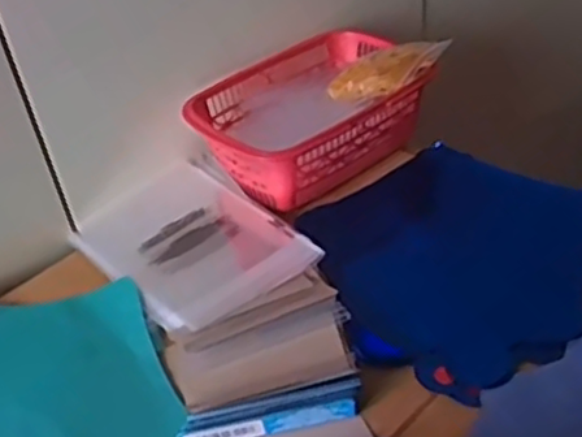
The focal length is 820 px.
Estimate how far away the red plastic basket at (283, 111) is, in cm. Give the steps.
Opposite edges: (225, 171), (434, 67)
Real span ≈ 21.5 cm
Span in pixels = √((434 − 225)² + (171 − 67)²) = 233 px
Depth = focal length × real span / span in pixels = 820 × 21.5 / 233 = 75.7 cm
